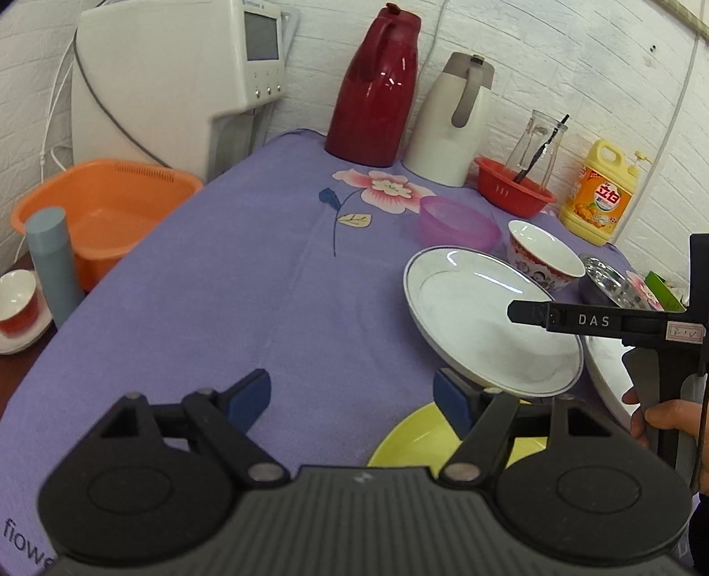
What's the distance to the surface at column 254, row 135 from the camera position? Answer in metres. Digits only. 0.710
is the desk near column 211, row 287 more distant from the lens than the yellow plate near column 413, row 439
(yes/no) yes
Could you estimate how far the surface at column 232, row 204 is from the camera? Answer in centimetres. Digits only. 33.6
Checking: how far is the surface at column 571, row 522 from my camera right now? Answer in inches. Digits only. 1.5
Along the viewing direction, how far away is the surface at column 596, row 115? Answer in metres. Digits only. 0.562
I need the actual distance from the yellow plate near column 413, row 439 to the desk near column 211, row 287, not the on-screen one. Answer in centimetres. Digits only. 17.6
